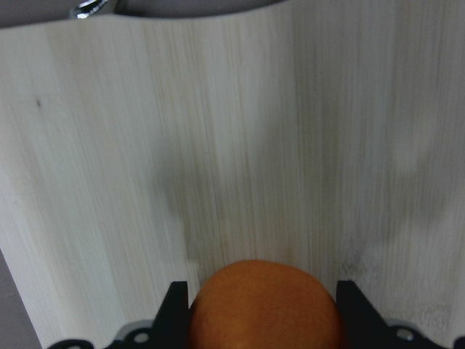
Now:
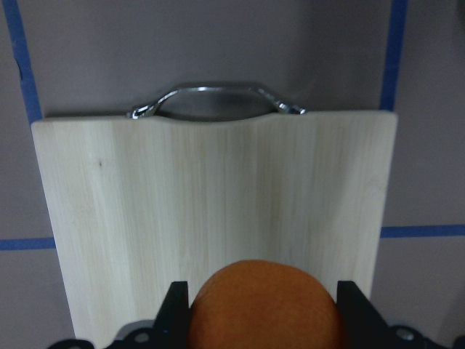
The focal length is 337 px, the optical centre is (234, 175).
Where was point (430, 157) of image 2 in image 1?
out of view
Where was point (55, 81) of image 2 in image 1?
out of view
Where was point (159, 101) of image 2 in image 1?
out of view
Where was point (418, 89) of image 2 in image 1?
out of view
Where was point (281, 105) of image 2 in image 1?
out of view
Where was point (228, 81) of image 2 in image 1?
out of view
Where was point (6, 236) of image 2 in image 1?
out of view
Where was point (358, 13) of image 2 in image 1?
out of view
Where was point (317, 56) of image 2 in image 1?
out of view
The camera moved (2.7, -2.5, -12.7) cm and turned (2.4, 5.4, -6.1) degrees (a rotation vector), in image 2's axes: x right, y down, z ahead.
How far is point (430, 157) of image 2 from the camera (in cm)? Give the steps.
Same point in image 1: out of view, so can't triangulate
Depth ≈ 28.1 cm
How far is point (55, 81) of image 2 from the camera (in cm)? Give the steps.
Same point in image 1: out of view, so can't triangulate
Depth ≈ 25.5 cm
